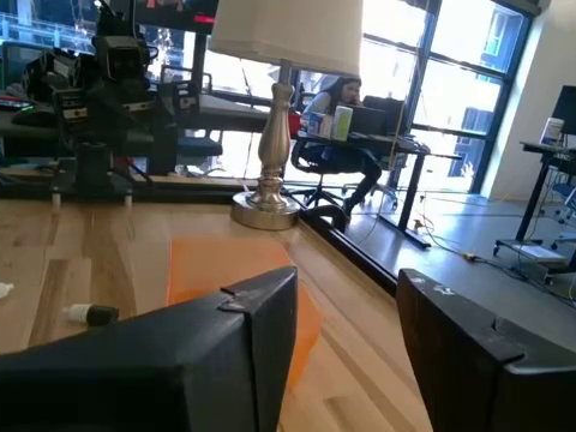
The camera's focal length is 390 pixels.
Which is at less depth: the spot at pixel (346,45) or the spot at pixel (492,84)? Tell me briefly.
I'd say the spot at pixel (346,45).
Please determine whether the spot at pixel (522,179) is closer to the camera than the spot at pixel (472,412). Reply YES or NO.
NO
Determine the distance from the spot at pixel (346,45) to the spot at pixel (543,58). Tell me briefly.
approx 492.7 cm
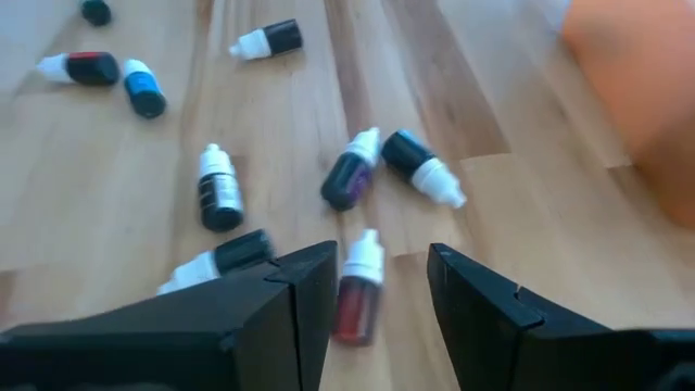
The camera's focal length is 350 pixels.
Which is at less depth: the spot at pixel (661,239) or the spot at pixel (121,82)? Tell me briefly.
I'd say the spot at pixel (661,239).
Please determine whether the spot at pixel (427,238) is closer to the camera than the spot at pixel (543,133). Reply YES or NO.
YES
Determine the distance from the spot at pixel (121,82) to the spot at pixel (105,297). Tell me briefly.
approx 15.2 cm
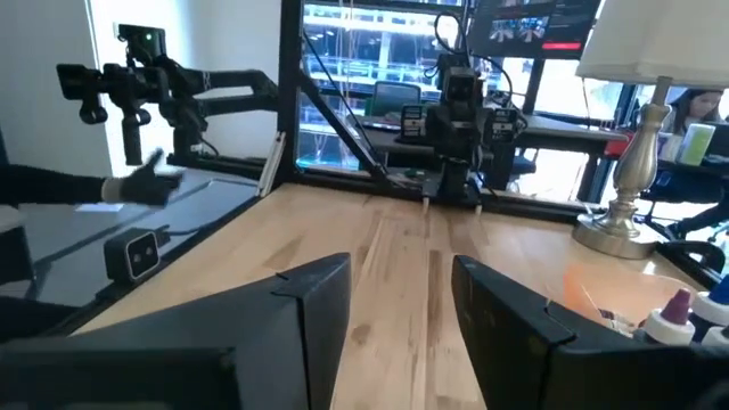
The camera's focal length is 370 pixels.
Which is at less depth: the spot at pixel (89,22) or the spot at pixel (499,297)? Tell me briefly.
I'd say the spot at pixel (499,297).
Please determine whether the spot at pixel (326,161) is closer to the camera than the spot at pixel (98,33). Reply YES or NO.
YES
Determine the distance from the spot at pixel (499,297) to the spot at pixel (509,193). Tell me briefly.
approx 85.6 cm
